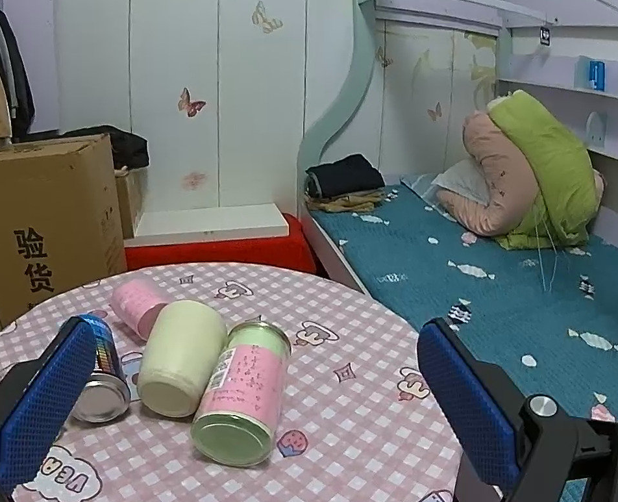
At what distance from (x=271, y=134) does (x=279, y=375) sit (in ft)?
5.151

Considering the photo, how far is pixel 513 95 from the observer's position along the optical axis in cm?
147.0

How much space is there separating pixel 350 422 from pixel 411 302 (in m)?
0.759

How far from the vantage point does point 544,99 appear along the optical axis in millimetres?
1586

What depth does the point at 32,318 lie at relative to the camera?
18.10 inches

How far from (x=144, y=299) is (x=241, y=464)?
0.234 meters

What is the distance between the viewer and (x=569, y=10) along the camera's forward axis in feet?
4.314

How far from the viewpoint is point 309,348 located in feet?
1.521

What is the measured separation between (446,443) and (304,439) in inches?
5.23

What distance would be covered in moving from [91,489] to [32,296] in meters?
1.080

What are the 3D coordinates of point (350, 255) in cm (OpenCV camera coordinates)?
(14.1, 1.6, 135.2)

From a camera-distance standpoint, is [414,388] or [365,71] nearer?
[414,388]

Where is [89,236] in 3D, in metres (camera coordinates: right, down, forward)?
(-0.634, -0.033, 1.046)

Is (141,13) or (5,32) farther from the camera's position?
(141,13)

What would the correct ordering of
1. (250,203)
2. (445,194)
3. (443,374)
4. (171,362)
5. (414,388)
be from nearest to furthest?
(443,374) → (171,362) → (414,388) → (445,194) → (250,203)

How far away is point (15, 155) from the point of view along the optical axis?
921 millimetres

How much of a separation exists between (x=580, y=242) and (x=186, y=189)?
1.755 metres

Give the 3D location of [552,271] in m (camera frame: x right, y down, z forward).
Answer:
(0.852, 0.090, 1.214)

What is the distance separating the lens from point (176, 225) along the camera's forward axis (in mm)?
1613

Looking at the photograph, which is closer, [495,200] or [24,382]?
[24,382]

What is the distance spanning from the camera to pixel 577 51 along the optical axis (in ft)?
4.474

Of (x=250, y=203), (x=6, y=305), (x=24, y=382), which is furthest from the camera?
(x=250, y=203)

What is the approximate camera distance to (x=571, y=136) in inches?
52.01
